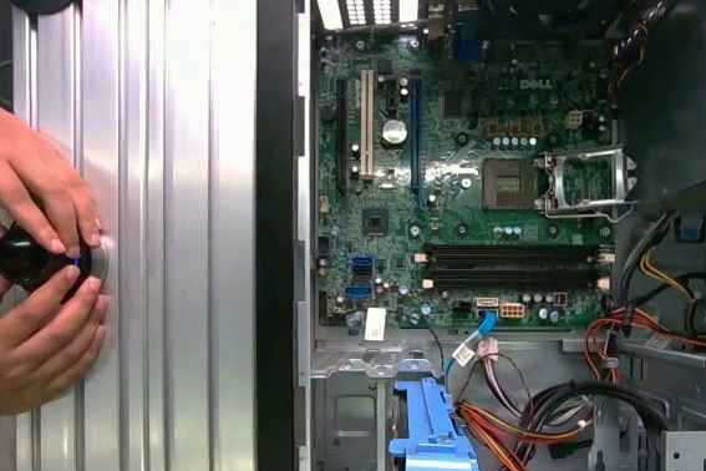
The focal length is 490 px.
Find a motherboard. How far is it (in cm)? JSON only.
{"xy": [438, 131], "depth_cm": 40.5}
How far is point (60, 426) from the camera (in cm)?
42.7
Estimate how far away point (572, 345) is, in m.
0.41
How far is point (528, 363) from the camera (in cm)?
41.5
